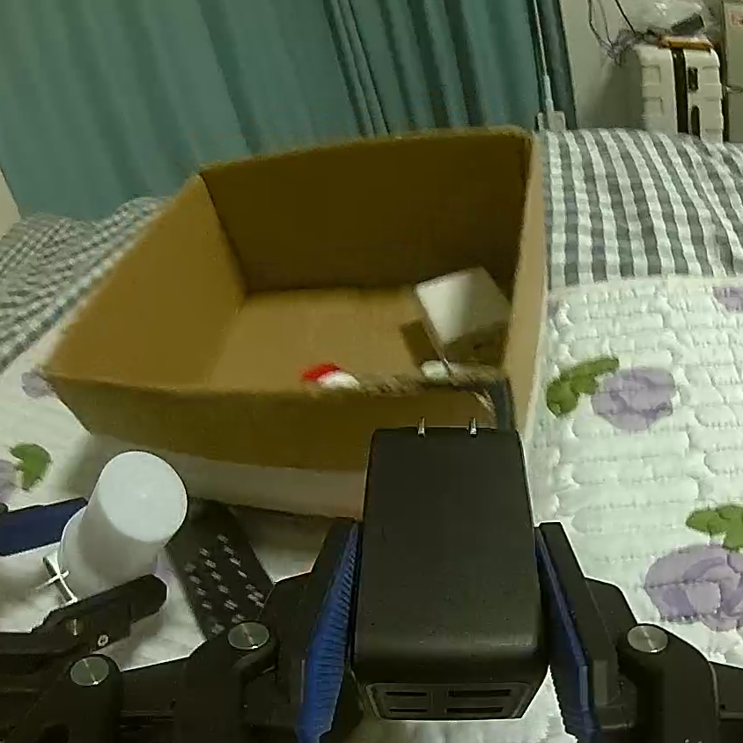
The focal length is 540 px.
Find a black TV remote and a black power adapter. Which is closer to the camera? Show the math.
Black TV remote: at (220, 573), depth ≈ 22.2 cm
Black power adapter: at (450, 621), depth ≈ 9.3 cm
Comparison: 9.3 < 22.2
Answer: black power adapter
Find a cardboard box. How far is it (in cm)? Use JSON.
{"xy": [274, 268], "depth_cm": 36.9}
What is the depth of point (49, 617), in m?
0.137
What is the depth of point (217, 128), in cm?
134.1
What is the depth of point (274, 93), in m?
1.569
